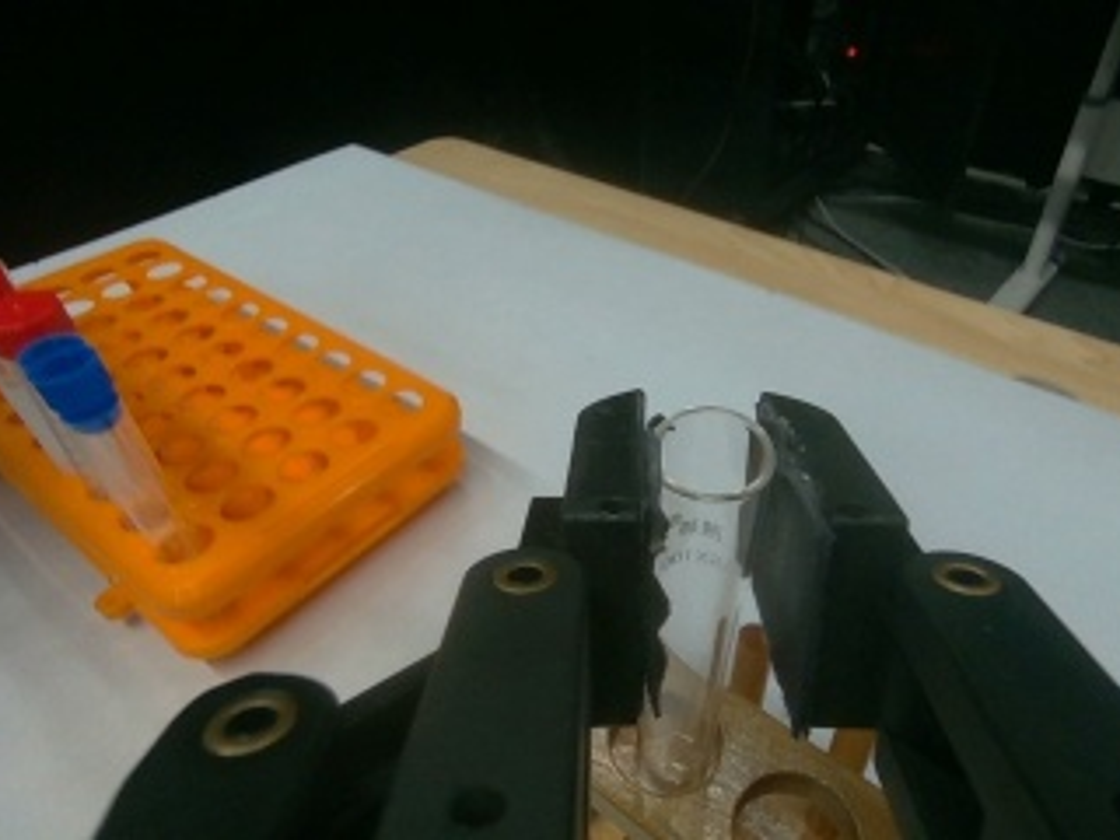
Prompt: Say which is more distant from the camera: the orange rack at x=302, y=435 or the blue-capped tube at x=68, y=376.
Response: The orange rack, by depth.

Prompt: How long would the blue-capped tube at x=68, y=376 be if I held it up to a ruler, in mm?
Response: 74 millimetres end to end.

